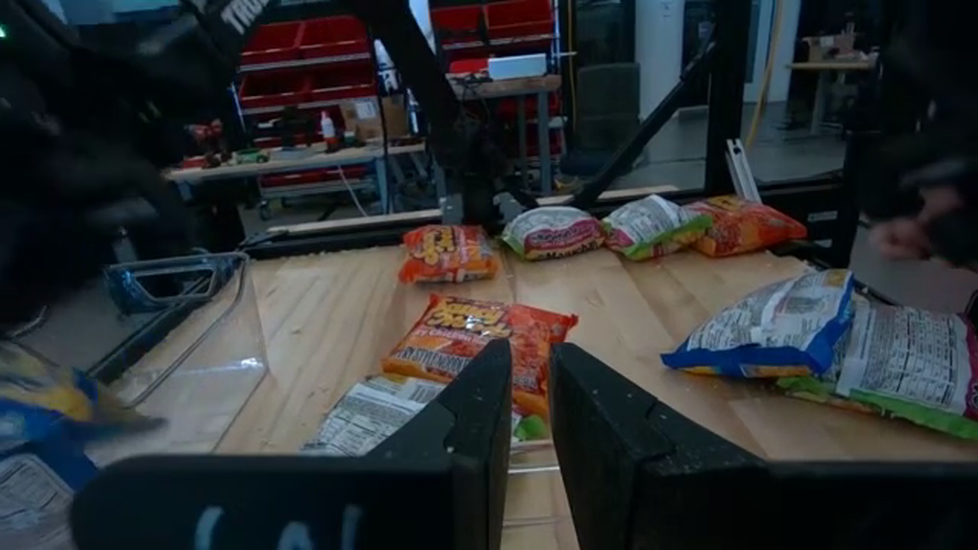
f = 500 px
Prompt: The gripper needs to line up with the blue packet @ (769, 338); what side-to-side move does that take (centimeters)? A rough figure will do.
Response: Right: 18 centimeters.

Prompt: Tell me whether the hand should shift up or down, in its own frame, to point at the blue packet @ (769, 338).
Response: Down.

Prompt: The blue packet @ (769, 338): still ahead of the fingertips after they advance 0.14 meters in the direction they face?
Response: Yes.

